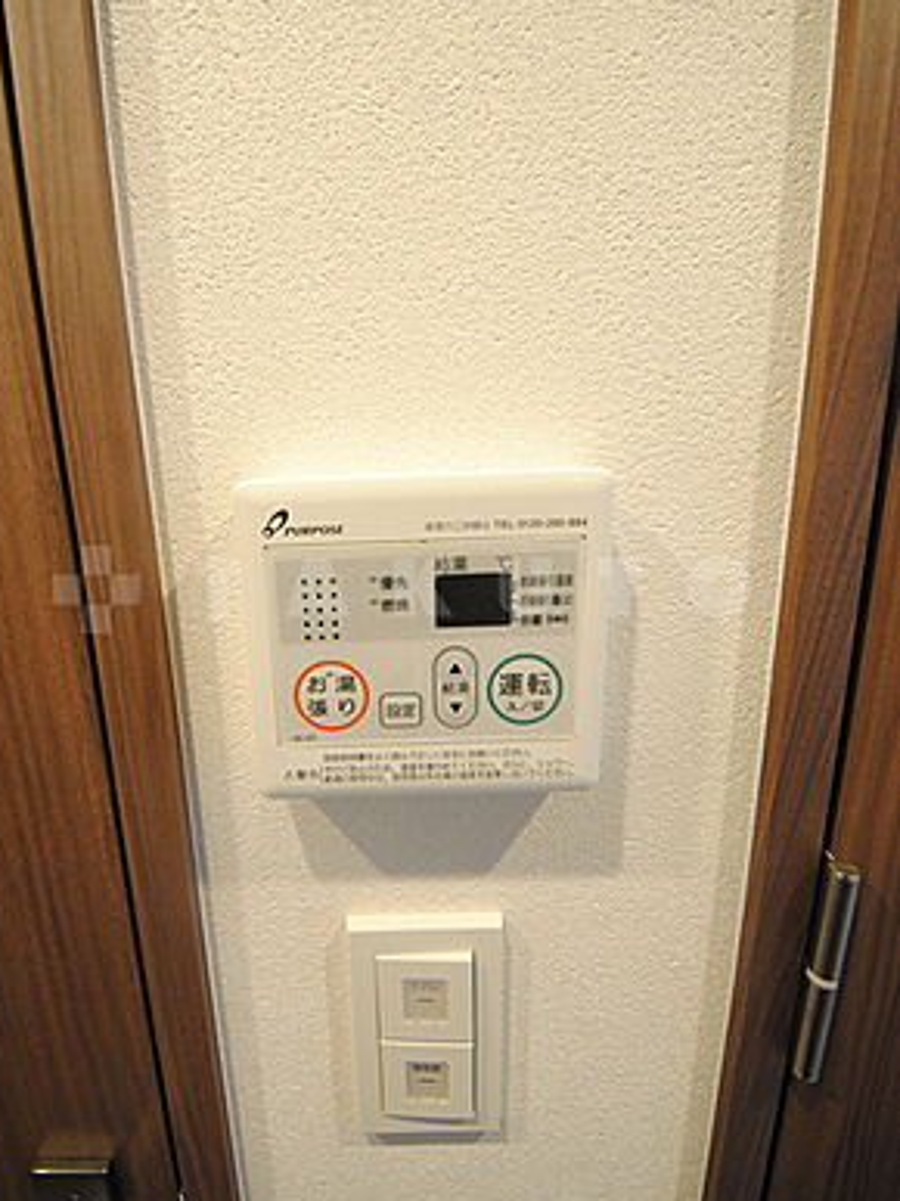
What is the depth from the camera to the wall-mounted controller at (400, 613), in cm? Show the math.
Opposite edges: (250, 632), (607, 632)
Actual span across the line of sight ≈ 13.6 cm
Apparent span = 607 − 250 = 357 px
Focal length ≈ 500 px
Depth = focal length × actual span / apparent span = 500 × 13.6 / 357 = 19.0 cm
